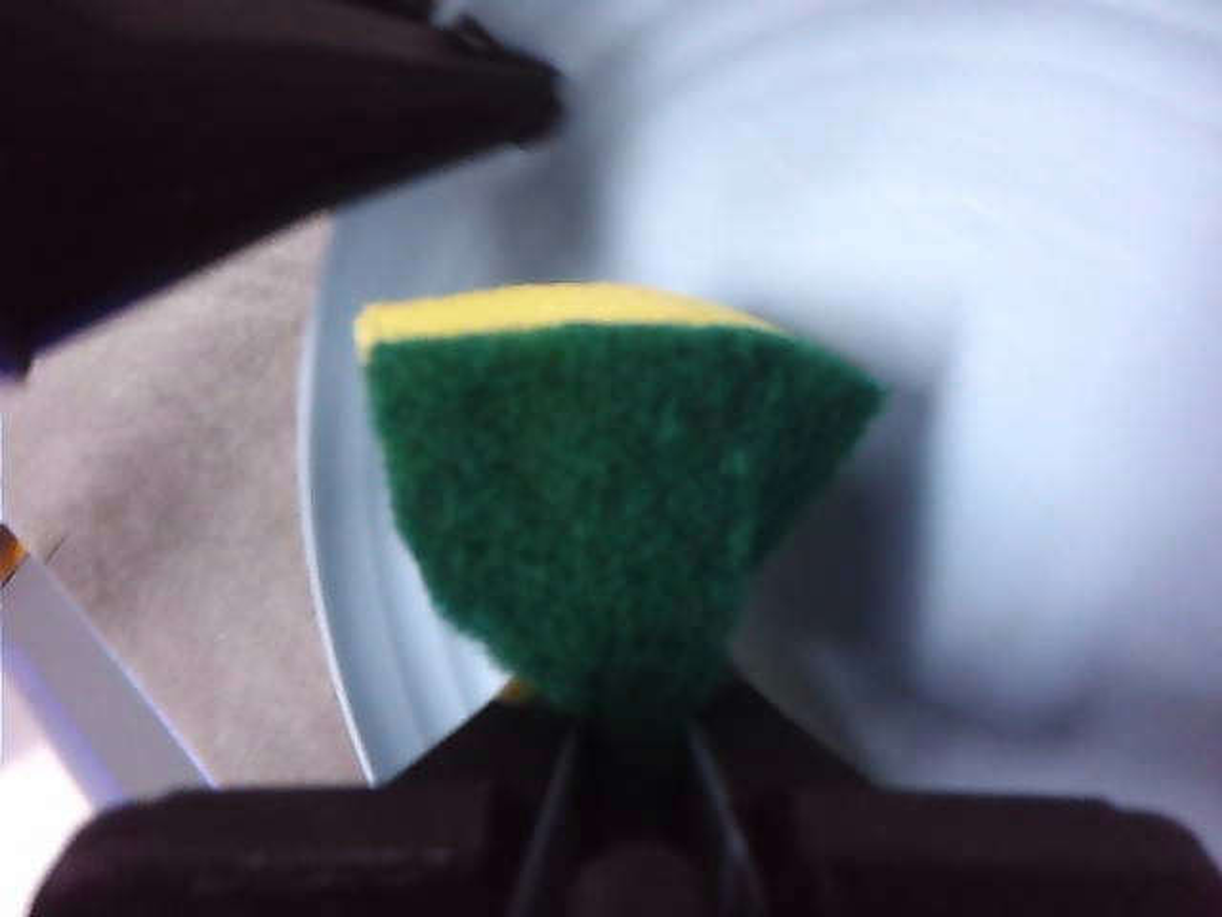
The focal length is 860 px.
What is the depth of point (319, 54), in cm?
12.9
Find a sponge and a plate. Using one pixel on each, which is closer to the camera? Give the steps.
Sponge: pixel (604, 447), depth ≈ 8.4 cm
Plate: pixel (965, 191), depth ≈ 12.2 cm
Compare the depths: 8.4 < 12.2
Closer: sponge
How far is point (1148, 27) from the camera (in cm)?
10.8
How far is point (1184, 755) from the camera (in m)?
0.11
